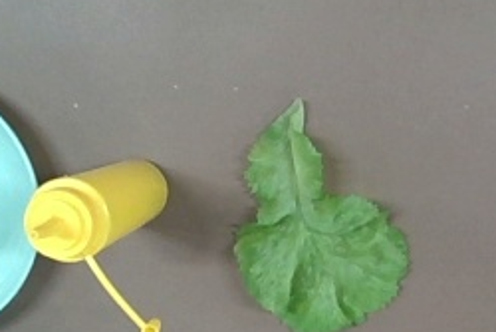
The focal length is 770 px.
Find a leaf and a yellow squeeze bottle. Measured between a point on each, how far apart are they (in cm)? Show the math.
Leaf: pixel (322, 259), depth ≈ 56.2 cm
Yellow squeeze bottle: pixel (84, 211), depth ≈ 41.6 cm
Offset across the image ≈ 12.8 cm
Depth offset = 56.2 − 41.6 = 14.6 cm
Straight-line distance = √(offset across the image² + depth offset²) = √(12.8² + 14.6²) = 19.4 cm
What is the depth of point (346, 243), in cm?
55.9
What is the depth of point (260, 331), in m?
0.579
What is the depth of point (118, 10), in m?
0.542
